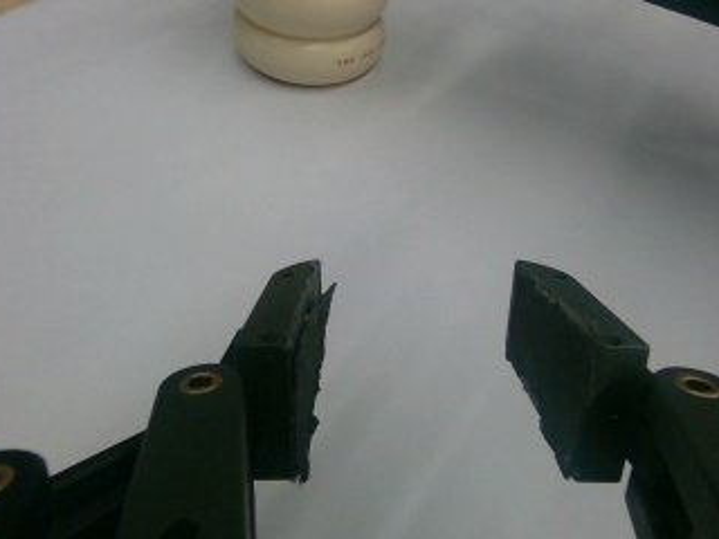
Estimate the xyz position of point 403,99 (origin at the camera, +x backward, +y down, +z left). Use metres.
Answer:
(-0.323, -0.113, -0.029)

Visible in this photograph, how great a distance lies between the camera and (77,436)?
0.599 ft

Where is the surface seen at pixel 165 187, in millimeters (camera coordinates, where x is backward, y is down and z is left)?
(-260, -43, 102)

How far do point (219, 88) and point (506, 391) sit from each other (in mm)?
251

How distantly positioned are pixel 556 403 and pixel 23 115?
0.32m

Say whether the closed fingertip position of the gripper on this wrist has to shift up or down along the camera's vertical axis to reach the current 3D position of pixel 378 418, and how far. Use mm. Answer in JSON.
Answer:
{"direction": "down", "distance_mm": 52}

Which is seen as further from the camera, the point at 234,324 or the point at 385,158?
the point at 385,158

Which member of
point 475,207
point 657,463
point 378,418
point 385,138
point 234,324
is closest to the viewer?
point 657,463

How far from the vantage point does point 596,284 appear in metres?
0.24

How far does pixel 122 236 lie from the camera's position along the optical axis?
239 mm

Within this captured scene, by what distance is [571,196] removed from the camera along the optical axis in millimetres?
282

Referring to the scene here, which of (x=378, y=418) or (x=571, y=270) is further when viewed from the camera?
(x=571, y=270)

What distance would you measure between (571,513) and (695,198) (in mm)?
215

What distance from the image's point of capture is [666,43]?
0.40 metres

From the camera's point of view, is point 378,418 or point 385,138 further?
point 385,138

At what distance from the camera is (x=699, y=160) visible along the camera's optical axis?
0.31 metres

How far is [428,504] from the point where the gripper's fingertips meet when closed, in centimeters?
10.3

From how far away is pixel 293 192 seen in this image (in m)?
0.27

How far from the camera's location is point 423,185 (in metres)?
0.28

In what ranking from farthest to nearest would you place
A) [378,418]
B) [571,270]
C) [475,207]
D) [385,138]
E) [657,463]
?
[385,138], [475,207], [571,270], [378,418], [657,463]

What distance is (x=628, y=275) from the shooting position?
25.0cm

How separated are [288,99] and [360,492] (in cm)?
23.7

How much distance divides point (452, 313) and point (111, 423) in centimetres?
14.9

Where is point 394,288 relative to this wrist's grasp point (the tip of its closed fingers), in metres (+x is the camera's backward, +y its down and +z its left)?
(-0.121, 0.002, -0.003)

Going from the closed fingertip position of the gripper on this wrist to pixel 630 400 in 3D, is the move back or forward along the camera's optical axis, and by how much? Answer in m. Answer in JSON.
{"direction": "back", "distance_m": 0.042}

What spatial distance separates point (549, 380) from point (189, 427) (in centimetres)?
6.0

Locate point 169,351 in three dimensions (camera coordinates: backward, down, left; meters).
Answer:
(-0.206, 0.034, 0.079)
